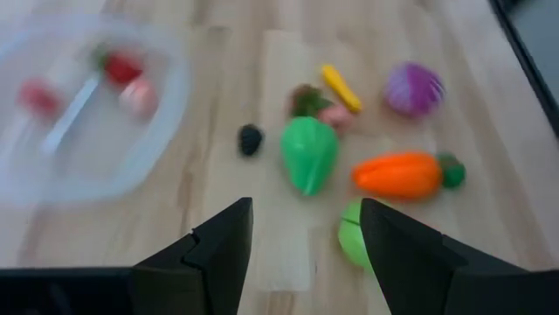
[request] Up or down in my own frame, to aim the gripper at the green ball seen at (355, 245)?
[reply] down
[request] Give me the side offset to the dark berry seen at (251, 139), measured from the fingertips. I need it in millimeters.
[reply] left 37
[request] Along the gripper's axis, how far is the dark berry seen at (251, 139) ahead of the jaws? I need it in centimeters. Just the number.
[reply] 14.1
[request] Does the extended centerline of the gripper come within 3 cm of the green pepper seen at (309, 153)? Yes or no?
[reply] Yes.
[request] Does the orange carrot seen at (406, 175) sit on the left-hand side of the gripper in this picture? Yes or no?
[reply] No.
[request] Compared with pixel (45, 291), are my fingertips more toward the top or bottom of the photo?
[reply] Top.
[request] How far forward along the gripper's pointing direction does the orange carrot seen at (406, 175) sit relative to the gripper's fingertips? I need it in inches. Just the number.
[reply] 4.4
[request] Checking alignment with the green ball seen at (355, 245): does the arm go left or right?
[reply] right
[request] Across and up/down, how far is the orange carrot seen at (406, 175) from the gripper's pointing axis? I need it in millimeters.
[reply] right 89, then down 33
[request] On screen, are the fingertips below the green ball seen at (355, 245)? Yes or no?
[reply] No.
